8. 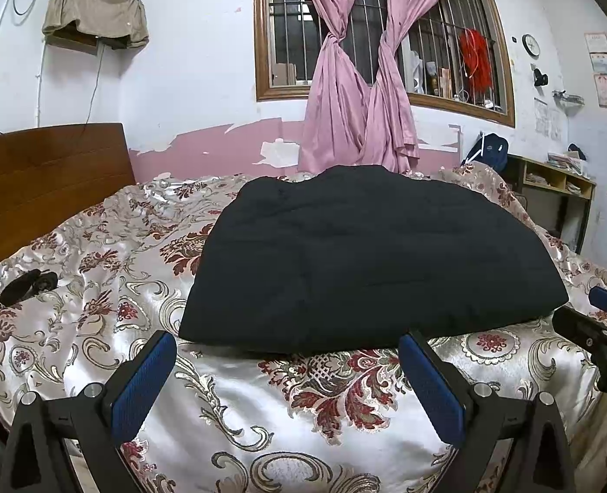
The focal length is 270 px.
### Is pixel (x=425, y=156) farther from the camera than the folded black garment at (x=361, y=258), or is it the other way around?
pixel (x=425, y=156)

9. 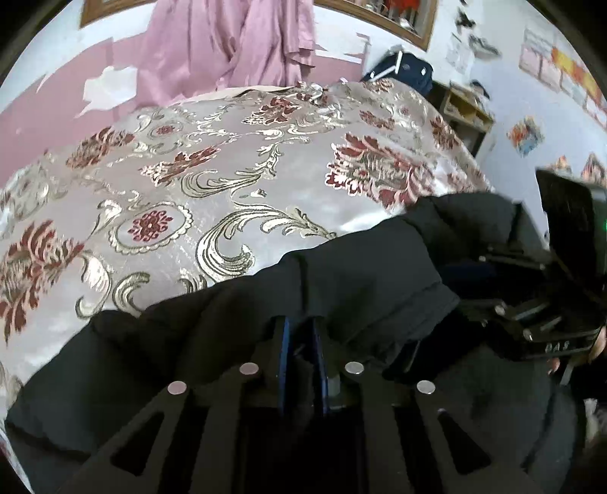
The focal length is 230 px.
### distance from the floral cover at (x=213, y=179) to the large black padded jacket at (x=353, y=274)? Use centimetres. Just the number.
18.1

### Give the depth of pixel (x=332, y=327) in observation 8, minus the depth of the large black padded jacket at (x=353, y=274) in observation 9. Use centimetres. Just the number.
12.9

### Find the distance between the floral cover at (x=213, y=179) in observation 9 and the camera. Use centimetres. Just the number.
22.2

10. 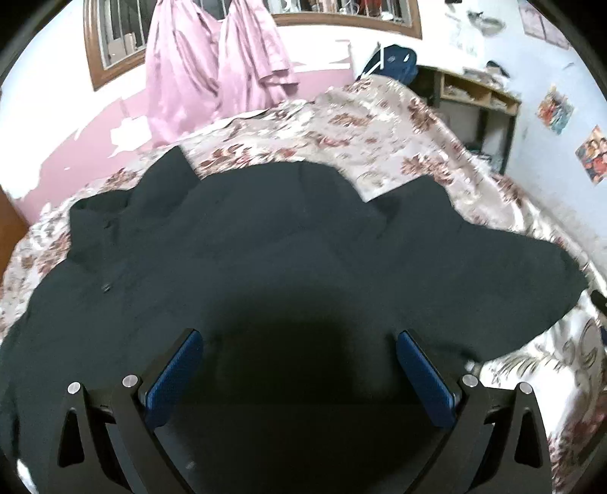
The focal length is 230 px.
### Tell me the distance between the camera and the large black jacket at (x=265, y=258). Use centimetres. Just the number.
17.1

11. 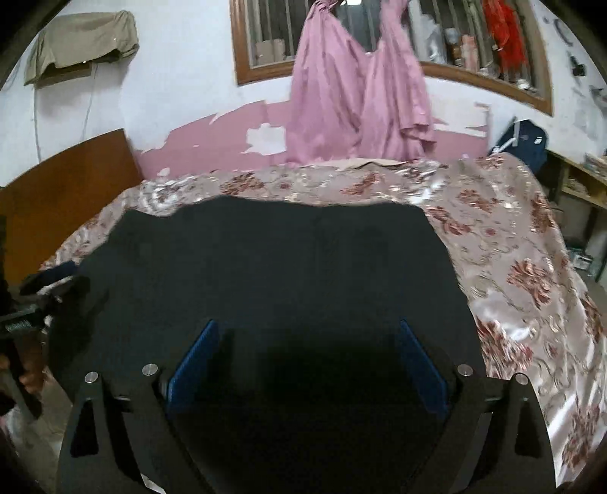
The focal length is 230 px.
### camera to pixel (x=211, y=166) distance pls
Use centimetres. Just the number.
119.8

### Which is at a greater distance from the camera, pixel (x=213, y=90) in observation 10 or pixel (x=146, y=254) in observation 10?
pixel (x=213, y=90) in observation 10

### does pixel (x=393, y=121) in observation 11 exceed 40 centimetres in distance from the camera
yes

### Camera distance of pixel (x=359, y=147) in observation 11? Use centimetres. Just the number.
95.1

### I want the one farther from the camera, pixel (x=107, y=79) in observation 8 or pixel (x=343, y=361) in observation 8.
pixel (x=107, y=79) in observation 8

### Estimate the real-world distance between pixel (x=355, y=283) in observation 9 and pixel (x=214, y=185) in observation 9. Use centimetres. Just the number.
17.4

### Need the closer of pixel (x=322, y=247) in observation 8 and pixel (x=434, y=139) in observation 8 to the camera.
pixel (x=322, y=247) in observation 8

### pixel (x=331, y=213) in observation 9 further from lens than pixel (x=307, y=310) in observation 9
yes

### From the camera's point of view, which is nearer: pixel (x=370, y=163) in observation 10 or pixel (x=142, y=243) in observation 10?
pixel (x=142, y=243) in observation 10

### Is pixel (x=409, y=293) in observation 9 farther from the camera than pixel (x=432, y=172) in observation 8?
no

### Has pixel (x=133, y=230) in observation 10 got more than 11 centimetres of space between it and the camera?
yes

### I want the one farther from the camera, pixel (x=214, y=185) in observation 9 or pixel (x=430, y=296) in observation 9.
pixel (x=214, y=185) in observation 9

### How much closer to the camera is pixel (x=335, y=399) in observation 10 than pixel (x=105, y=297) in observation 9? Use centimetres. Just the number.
2.3

